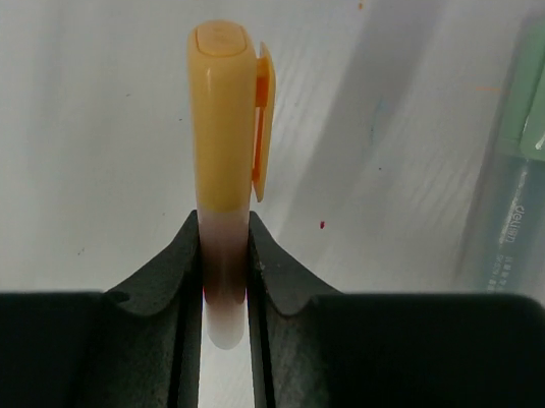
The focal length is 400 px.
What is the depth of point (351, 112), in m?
0.16
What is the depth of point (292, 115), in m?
0.17
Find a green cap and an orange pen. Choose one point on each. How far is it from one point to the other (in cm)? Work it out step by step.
Green cap: pixel (529, 125), depth ≈ 12.7 cm
Orange pen: pixel (232, 82), depth ≈ 8.0 cm
Offset across the image ≈ 9.6 cm
Depth offset = 12.7 - 8.0 = 4.7 cm
Distance = √(offset across the image² + depth offset²) = √(9.6² + 4.7²) = 10.7 cm
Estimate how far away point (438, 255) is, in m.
0.16
